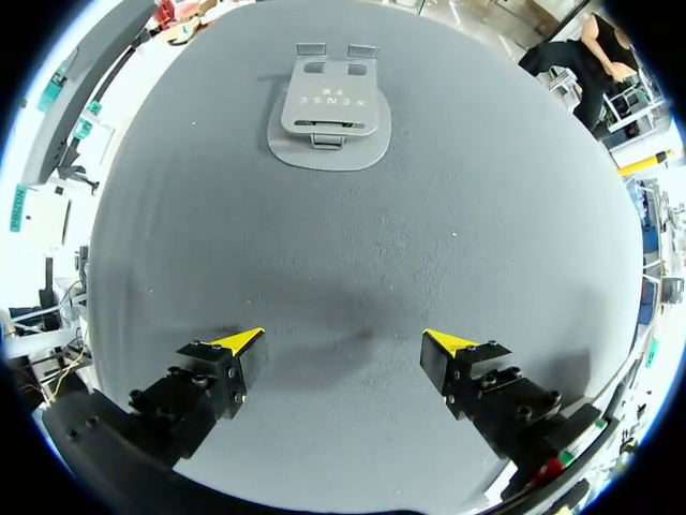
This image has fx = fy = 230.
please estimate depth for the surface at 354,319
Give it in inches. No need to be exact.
The surface at 354,319 sits about 5 in away.
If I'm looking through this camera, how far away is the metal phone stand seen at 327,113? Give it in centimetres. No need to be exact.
Roughly 12 cm from the viewpoint.
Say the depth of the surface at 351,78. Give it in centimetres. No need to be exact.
Around 12 cm.
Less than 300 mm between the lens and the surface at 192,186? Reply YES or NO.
YES
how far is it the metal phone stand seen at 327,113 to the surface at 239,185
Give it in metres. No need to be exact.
About 0.07 m.
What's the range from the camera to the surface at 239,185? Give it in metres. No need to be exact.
Depth: 0.13 m.
